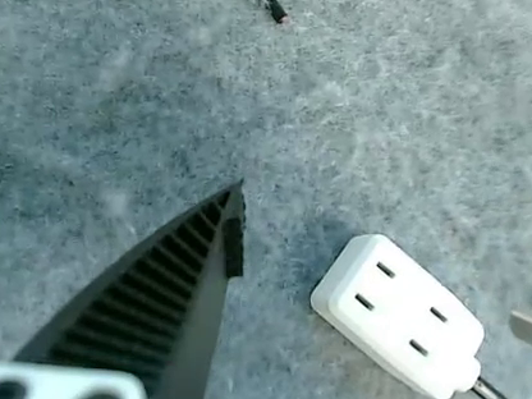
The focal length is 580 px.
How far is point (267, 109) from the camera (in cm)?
16.2
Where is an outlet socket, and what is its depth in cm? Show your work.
Position in the image: (399, 316)
Edges: (372, 358), (438, 282)
Size in the image = sqrt((438 - 372)**2 + (358 - 282)**2) = 101 px
Real size ~ 2.3 cm
Depth = focal length * real size / size in the image = 580 * 2.3 / 101 = 13.2 cm
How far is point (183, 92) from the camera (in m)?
0.166
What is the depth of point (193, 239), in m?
0.115
